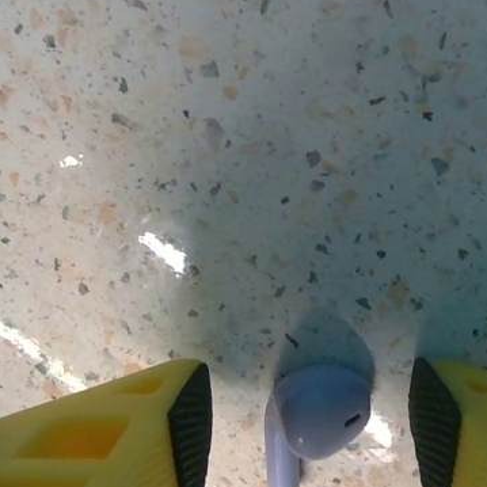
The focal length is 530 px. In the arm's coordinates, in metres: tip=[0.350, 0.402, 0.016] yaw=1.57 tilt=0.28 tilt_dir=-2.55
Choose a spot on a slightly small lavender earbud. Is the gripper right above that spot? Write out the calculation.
Slightly small lavender earbud: at (318, 411)
Where the gripper would land: (311, 384)
Offset right in the picture: about 0.002 m
Offset up in the picture: about -0.001 m
Picture right, in the arm's axes = (cos(yaw), sin(yaw)) = (cos(1.57), sin(1.57)) = (0.001, 1.000)
Picture up, in the arm's axes = (-sin(yaw), cos(yaw)) = (-1.000, 0.001)
Move = offset right * picture right + offset up * picture up = 0.002 * (0.001, 1.000) + (-0.001) * (-1.000, 0.001) = (0.001, 0.002) m
Target = tip + move = (0.350, 0.402) + (0.001, 0.002) = (0.351, 0.404) m
Length of the move = sqrt(0.001^2 + 0.002^2) = 0.002 m
Lined up (within 0.02 m)? 0.002 < 0.02, so yes
